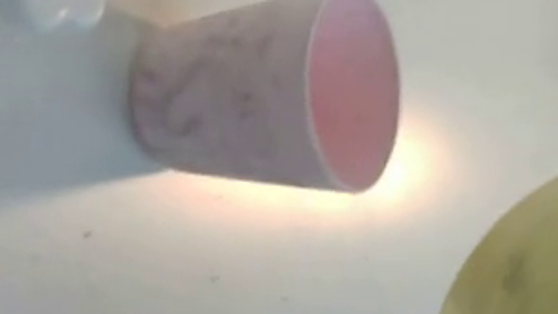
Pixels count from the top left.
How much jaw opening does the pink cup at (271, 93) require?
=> Approximately 6 centimeters.
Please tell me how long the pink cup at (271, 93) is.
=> Approximately 10 centimeters.
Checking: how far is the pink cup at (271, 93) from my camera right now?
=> Approximately 39 centimeters.
